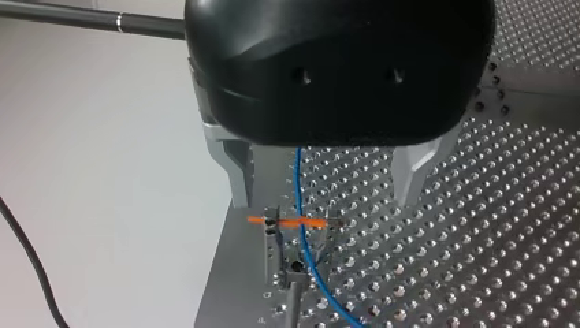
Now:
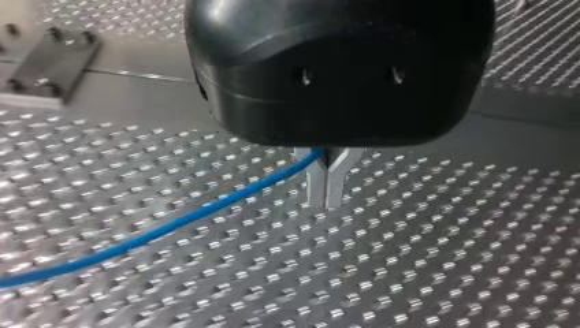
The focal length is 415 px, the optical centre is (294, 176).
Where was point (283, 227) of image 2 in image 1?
[547, 178]
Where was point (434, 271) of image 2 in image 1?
out of view
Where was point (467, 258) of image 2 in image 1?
out of view
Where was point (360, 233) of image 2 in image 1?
out of view
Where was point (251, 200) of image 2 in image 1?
[519, 160]
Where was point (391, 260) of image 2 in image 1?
out of view
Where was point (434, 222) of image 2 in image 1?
out of view
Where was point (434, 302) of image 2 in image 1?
out of view
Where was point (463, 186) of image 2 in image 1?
out of view
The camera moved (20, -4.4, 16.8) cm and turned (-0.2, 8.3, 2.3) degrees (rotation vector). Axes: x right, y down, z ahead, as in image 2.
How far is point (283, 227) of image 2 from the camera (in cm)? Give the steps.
Match in image 1: (547, 178)
Lens distortion: small
With the camera's turn undone = (547, 178) rotated by (0.2, -8.3, -2.3) degrees = (471, 168)
Parallax in x = 471 − 283 = 188 px
Pixels from centre = 471 − 294 = 177 px
Depth = (focal length × move right − pixels from centre × move ahead) ÷ parallax = (415 × 20 − 177 × 16.8) ÷ 188 = (8300 − 2973.6) ÷ 188 = 5326.4 ÷ 188 = 28.3 cm
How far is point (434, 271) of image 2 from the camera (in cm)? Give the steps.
Match in image 1: out of view, so can't triangulate
Depth ≈ 28.1 cm
